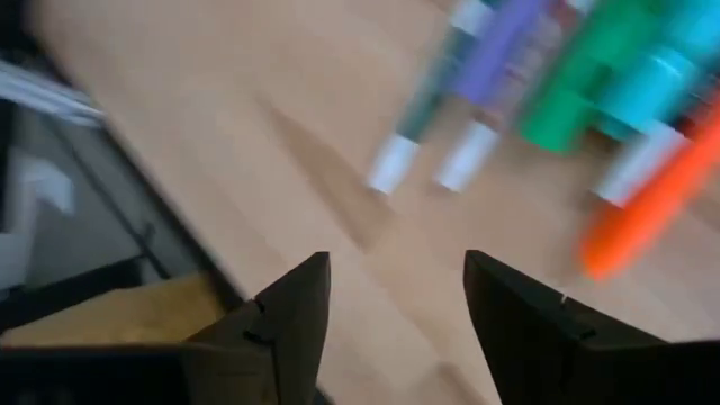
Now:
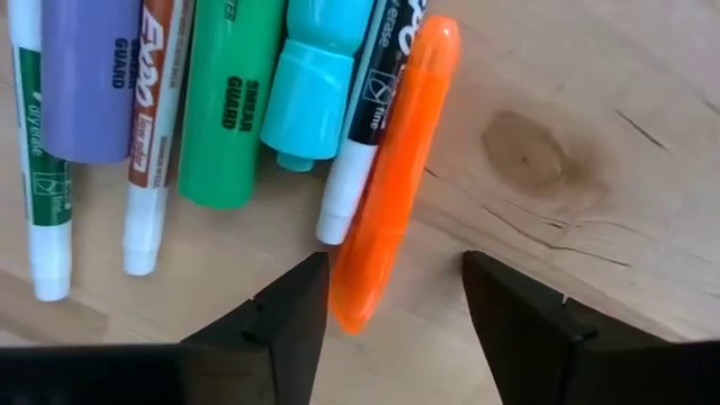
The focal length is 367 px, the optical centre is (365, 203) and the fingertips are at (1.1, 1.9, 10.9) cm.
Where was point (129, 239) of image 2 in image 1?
[457, 160]
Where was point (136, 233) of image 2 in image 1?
[465, 157]
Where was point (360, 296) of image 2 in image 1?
[612, 248]
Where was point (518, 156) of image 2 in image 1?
out of view
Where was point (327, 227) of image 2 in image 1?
[609, 186]
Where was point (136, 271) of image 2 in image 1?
[448, 184]
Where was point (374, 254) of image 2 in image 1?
[633, 219]
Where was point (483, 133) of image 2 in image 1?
out of view
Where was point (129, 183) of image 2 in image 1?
[476, 122]
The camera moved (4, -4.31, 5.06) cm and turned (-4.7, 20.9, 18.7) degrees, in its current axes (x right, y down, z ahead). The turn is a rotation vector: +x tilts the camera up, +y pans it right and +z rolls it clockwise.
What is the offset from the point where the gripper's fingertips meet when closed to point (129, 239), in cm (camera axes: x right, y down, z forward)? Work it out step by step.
Same point in image 1: (457, 160)
Lens distortion: small
Corrected for the turn = (457, 160) rotated by (4.7, -20.9, -18.7) degrees = (300, 125)
Disparity in x = 300 - 129 = 171 px
Pixels from centre = 300 - 365 = -65 px
Depth = (focal length * move right - pixels from centre * move ahead) / disparity = (367 * 4 - (-65) * 5.06) / 171 = (1468 - (-328.9)) / 171 = 1796.9 / 171 = 10.5 cm
Right of the camera = (x - centre x) * depth / focal length = (129 - 365) * 10.5 / 367 = -6.8 cm
Down from the camera = (y - centre y) * depth / focal length = (239 - 203) * 10.5 / 367 = 1.0 cm
From the fingertips = (right, down, depth) - fingertips = (-6.8, 1.0, 10.5) - (1.1, 1.9, 10.9) = (-7.9, -0.9, -0.4) cm
If I closed now, would that point be between the fingertips? no
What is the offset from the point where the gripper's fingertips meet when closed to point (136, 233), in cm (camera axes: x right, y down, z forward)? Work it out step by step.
Same point in image 1: (465, 157)
Lens distortion: small
Corrected for the turn = (465, 157) rotated by (4.7, -20.9, -18.7) degrees = (307, 120)
Disparity in x = 307 - 136 = 171 px
Pixels from centre = 307 - 365 = -58 px
Depth = (focal length * move right - pixels from centre * move ahead) / disparity = (367 * 4 - (-58) * 5.06) / 171 = (1468 - (-293.48)) / 171 = 1761.48 / 171 = 10.3 cm
Right of the camera = (x - centre x) * depth / focal length = (136 - 365) * 10.3 / 367 = -6.4 cm
Down from the camera = (y - centre y) * depth / focal length = (233 - 203) * 10.3 / 367 = 0.8 cm
From the fingertips = (right, down, depth) - fingertips = (-6.4, 0.8, 10.3) - (1.1, 1.9, 10.9) = (-7.5, -1.1, -0.6) cm
If I closed now, would that point be between the fingertips? no
